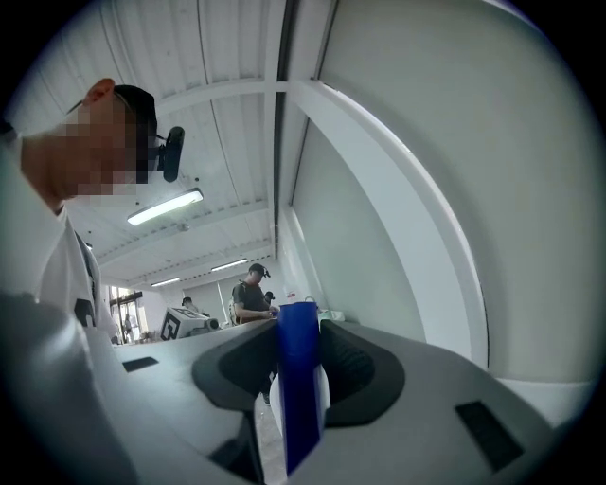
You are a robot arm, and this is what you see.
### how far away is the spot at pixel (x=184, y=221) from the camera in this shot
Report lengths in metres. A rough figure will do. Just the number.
2.10

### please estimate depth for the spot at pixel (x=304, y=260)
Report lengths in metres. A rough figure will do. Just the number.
2.02

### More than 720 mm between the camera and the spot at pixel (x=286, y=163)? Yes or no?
yes

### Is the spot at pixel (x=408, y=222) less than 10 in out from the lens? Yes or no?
no

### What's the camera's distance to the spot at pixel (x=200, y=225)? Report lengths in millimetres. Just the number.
2164

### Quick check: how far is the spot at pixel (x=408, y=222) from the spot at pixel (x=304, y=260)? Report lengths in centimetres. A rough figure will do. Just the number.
165

